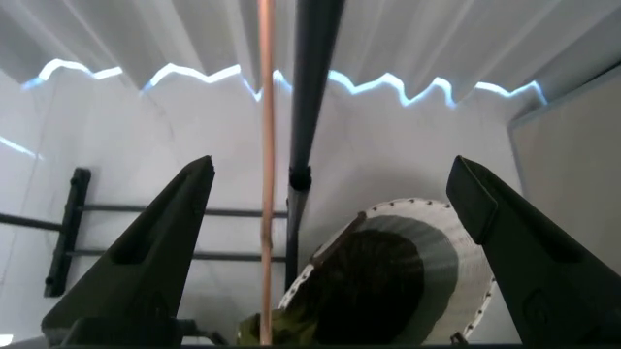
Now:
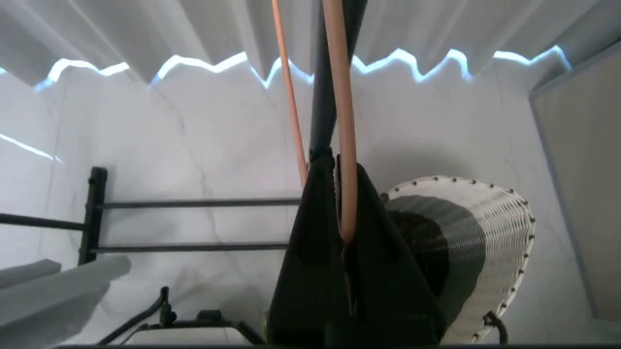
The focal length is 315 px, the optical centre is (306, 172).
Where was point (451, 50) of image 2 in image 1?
[437, 78]
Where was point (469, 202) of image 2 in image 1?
[444, 225]
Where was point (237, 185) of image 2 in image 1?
[221, 195]
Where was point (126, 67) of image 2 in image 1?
[119, 71]
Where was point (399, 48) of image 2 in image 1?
[388, 72]
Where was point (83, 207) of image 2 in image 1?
[63, 208]
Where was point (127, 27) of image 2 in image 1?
[124, 33]
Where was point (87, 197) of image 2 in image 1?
[68, 197]
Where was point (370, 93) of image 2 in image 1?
[357, 113]
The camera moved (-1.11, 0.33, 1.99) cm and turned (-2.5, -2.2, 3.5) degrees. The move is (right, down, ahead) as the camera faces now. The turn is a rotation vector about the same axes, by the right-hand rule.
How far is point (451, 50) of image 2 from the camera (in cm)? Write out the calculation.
Match in image 1: (437, 78)
Lens distortion: small
Corrected for the turn = (437, 78) rotated by (2.5, 2.2, -3.5) degrees = (447, 53)
Shift in x = 447 − 451 = -4 px, too small to triangulate
Estimated depth ≈ 110.2 cm
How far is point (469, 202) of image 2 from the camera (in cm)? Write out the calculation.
Match in image 1: (444, 225)
Lens distortion: small
Corrected for the turn = (444, 225) rotated by (2.5, 2.2, -3.5) degrees = (460, 203)
Shift in x = 460 − 469 = -9 px, too small to triangulate
Estimated depth ≈ 71.4 cm
